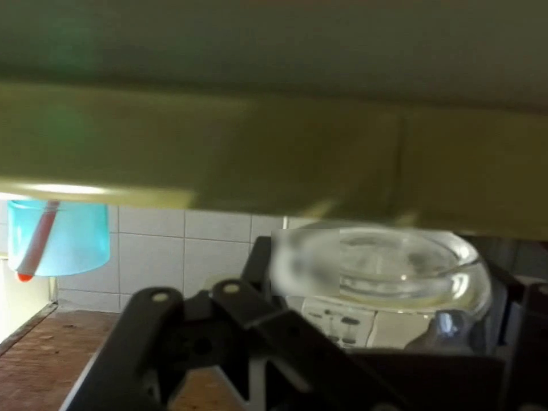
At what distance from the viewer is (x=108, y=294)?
726 millimetres

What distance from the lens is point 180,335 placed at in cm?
11.1

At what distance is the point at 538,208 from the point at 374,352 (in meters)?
0.05

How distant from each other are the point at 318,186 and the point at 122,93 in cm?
4.8

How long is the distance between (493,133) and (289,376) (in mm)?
67

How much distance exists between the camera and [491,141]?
90 millimetres

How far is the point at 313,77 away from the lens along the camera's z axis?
0.10m

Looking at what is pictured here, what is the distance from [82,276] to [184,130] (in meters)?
0.71

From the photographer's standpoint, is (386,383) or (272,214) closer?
(386,383)

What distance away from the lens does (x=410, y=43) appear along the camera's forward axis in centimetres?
9.3

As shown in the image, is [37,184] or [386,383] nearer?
[386,383]

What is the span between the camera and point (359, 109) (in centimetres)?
9.0

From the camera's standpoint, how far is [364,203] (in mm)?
95

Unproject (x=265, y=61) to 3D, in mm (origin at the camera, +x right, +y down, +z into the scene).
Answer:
(-2, -32, 95)

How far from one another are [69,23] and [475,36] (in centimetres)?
9.0

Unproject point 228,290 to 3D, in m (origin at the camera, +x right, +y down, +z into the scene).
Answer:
(-0.013, 0.024, 0.117)

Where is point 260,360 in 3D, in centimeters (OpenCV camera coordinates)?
(-0.3, 3.5, 9.5)

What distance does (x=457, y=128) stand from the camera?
0.296 feet

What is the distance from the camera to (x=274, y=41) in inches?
3.69

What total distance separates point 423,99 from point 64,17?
0.08 meters
